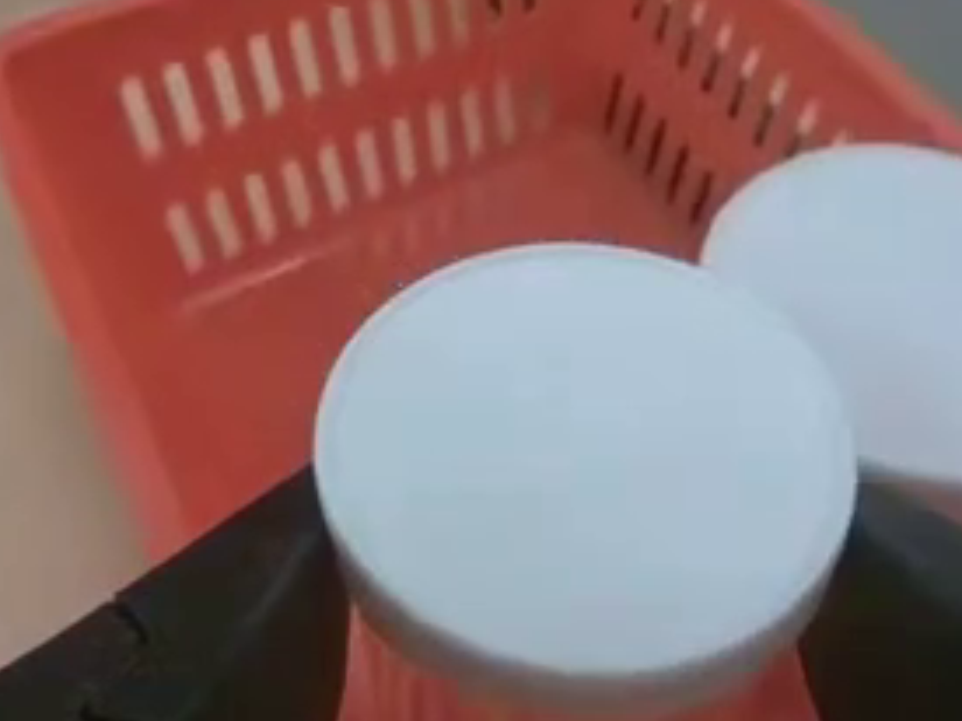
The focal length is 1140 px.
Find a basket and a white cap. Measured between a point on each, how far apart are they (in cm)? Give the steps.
Basket: at (508, 68), depth ≈ 21.2 cm
White cap: at (585, 456), depth ≈ 9.3 cm
Difference across the image ≈ 5.7 cm
Depth difference = 21.2 − 9.3 = 11.9 cm
Distance = √(difference across the image² + depth difference²) = √(5.7² + 11.9²) = 13.2 cm
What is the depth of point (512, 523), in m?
0.09
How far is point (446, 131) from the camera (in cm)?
21.4
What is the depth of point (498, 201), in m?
0.22
